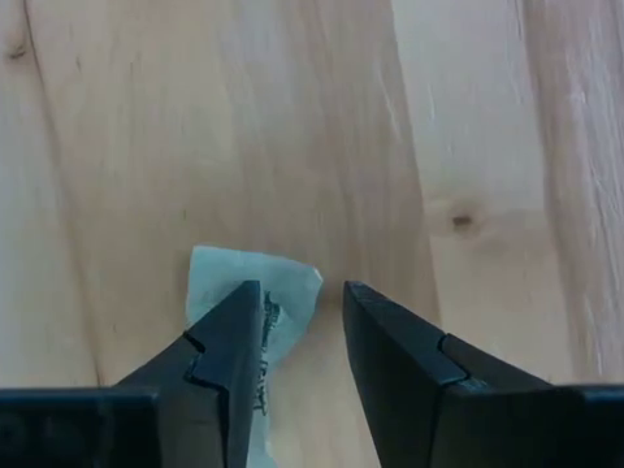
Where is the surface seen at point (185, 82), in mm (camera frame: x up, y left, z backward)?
(36, 30, -97)

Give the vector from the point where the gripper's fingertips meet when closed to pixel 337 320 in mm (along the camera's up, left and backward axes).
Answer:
(-3, -7, 3)

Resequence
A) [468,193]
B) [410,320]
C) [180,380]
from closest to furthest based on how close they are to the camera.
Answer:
1. [180,380]
2. [410,320]
3. [468,193]

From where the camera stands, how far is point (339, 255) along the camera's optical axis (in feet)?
0.344

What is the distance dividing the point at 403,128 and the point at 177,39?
5.7 centimetres

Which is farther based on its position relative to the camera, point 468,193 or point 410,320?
point 468,193

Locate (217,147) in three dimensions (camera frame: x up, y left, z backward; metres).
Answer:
(0.021, 0.022, -0.099)

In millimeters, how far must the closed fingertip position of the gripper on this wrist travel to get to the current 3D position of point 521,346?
54

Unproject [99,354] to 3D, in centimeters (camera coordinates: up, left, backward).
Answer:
(-3.0, 5.3, -10.1)

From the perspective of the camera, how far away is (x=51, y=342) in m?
0.099

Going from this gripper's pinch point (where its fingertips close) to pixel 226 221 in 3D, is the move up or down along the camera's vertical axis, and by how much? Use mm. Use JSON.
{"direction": "up", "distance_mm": 21}

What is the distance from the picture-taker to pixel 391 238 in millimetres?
106

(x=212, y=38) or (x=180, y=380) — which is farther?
(x=212, y=38)

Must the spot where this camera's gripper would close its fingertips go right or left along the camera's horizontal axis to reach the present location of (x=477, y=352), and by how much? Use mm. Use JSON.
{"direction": "right", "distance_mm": 28}

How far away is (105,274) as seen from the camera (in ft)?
0.325

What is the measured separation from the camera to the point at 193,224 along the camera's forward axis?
10.0 centimetres

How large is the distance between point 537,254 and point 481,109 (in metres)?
0.038

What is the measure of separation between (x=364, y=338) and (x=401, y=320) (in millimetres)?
11

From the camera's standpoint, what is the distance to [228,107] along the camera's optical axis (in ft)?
0.324

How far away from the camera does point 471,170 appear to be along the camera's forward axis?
10.6 centimetres

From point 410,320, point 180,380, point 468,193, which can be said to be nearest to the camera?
point 180,380

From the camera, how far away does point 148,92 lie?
0.317 feet

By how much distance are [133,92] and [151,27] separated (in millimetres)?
16

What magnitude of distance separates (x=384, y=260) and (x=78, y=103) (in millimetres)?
82

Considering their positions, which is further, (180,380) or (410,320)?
(410,320)

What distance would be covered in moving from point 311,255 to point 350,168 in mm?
23

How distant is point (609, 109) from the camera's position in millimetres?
108
